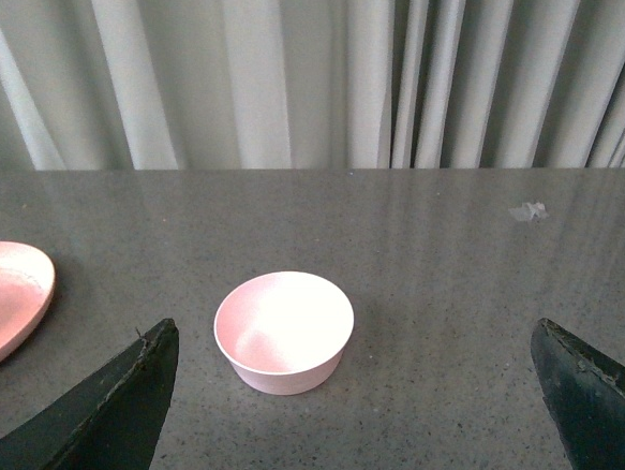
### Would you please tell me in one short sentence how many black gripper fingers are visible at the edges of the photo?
There are two black gripper fingers visible.

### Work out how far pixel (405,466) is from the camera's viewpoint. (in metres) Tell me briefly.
0.304 metres or so.

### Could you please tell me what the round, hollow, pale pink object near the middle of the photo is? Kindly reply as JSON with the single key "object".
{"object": "bowl"}

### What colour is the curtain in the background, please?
Light grey

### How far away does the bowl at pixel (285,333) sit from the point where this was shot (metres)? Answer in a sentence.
The camera is 0.415 metres from the bowl at pixel (285,333).

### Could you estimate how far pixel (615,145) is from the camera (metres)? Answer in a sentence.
I'd estimate 0.664 metres.

